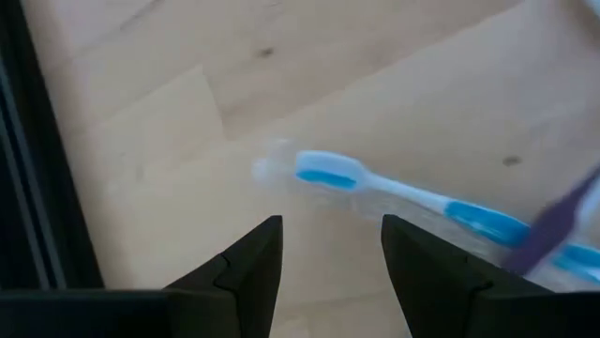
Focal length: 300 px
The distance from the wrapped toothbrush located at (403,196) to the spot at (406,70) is 0.053 m.
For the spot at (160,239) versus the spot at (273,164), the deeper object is the spot at (160,239).
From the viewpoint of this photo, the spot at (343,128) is 0.137 m away.
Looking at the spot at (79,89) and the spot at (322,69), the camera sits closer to the spot at (322,69).
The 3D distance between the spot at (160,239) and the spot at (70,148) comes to 0.087 m.
